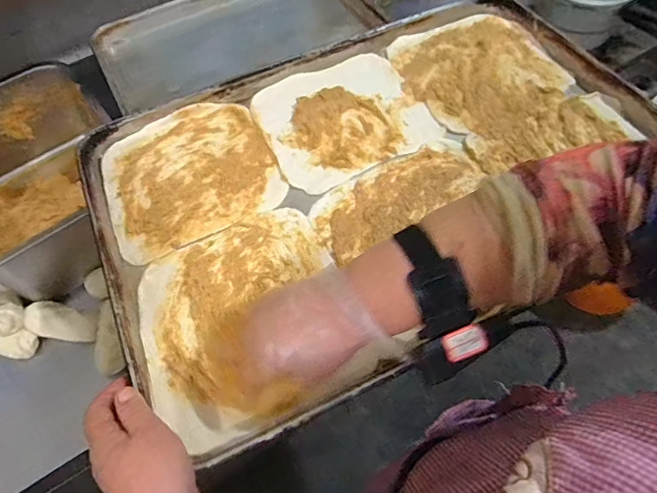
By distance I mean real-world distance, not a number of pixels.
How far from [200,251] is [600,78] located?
1.669 feet

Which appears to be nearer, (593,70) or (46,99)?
(593,70)

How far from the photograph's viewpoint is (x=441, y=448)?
42.9 centimetres

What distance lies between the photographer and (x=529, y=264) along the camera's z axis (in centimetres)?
29.5

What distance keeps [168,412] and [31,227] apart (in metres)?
0.429

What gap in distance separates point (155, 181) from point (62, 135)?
0.447 meters

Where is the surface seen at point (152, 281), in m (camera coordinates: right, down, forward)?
(-0.173, 0.033, 0.437)

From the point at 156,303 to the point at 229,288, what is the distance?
0.232 ft

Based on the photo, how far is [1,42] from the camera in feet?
2.912

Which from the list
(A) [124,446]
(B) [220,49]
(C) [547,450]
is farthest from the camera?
(B) [220,49]

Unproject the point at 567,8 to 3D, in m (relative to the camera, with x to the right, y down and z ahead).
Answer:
(0.769, -0.771, 1.484)

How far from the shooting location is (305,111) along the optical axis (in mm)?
537

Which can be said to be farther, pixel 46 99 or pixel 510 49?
pixel 46 99

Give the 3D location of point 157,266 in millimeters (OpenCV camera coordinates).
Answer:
(-170, 19, 443)

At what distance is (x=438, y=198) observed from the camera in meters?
0.483

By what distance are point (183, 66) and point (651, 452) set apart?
0.722 metres

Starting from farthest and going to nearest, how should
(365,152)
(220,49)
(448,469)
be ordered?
(220,49) > (365,152) > (448,469)

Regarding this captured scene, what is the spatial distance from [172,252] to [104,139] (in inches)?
7.46

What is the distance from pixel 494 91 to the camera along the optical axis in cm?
56.0

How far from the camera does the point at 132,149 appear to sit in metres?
0.527

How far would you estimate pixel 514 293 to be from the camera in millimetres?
307

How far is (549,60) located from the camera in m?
0.583

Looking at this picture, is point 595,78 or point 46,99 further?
point 46,99
